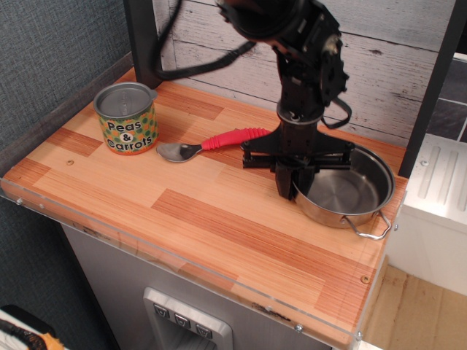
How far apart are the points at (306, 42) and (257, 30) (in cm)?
5.2
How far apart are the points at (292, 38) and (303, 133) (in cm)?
11.4
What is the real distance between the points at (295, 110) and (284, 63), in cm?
3.9
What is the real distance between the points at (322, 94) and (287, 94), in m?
0.031
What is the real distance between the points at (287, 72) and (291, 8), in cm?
10.5
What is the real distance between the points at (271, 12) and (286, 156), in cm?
19.5
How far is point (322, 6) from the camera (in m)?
0.286
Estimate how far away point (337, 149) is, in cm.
40.5
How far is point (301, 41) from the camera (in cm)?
29.5
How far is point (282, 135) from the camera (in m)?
0.414
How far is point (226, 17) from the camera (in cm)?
28.7
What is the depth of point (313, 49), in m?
0.303
